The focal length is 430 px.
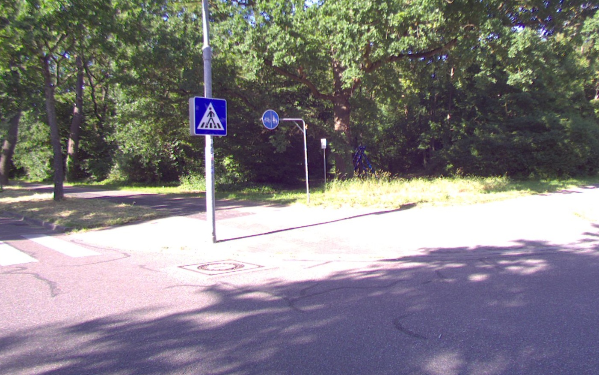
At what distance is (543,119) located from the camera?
2595 cm

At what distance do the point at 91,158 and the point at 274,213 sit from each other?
30.8 meters

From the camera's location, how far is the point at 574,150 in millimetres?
24902

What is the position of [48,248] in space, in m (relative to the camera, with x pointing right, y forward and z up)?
(-4.93, 8.80, -1.17)

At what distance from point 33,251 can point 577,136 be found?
28.0 metres

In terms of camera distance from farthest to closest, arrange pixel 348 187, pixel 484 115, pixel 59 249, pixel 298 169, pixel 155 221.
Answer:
pixel 484 115
pixel 298 169
pixel 348 187
pixel 155 221
pixel 59 249

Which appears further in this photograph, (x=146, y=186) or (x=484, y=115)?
(x=484, y=115)

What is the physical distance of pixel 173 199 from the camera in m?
19.3

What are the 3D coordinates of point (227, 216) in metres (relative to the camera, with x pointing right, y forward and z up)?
(-2.13, 12.92, -0.82)

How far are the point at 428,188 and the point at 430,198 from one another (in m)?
2.98

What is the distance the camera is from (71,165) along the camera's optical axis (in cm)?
3606

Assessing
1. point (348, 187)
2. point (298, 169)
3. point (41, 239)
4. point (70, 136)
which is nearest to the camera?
point (41, 239)

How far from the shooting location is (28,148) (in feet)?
135

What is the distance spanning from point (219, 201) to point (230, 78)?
208 inches

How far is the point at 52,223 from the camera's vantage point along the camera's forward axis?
1242 cm

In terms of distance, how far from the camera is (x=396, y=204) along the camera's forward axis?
533 inches

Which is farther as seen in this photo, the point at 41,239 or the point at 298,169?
the point at 298,169

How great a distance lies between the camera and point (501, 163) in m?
25.8

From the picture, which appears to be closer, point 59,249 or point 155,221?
point 59,249

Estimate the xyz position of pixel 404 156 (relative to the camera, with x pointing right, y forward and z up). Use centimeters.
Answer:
(1077, 4285, 306)

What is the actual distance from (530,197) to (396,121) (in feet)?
89.7

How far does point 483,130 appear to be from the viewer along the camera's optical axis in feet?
92.3

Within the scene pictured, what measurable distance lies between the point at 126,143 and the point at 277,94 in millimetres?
10481
